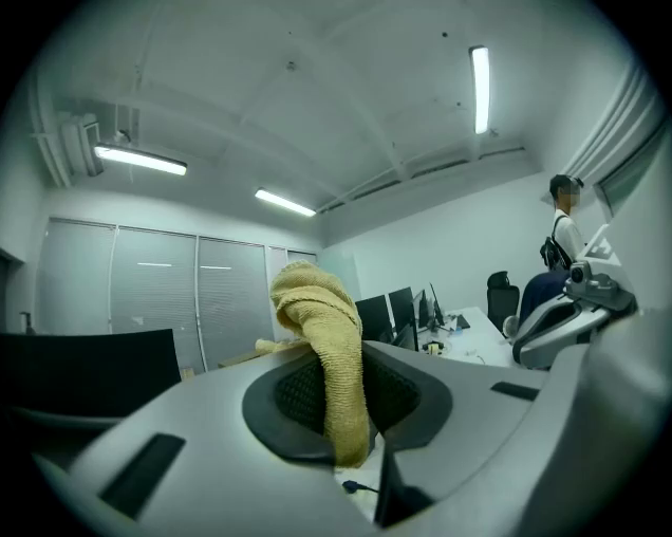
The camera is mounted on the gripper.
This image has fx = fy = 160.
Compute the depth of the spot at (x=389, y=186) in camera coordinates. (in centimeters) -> 331.7 centimeters.
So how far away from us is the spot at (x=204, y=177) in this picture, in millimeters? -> 2018 millimeters.
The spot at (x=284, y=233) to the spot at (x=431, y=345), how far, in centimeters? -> 324.2 centimeters.
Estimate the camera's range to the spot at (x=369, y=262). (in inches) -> 132.8 inches.
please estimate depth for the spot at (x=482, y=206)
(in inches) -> 86.0 inches.
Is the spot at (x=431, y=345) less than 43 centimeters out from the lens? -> No.
